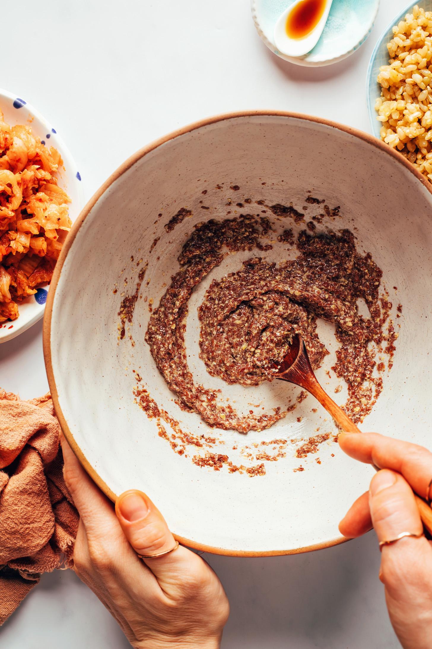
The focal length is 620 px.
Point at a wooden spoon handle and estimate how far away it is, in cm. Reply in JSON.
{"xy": [332, 407], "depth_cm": 36.2}
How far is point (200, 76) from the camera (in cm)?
41.0
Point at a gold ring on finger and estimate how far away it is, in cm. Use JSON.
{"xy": [399, 538], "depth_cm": 26.2}
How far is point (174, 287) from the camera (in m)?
0.41
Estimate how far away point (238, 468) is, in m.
0.39
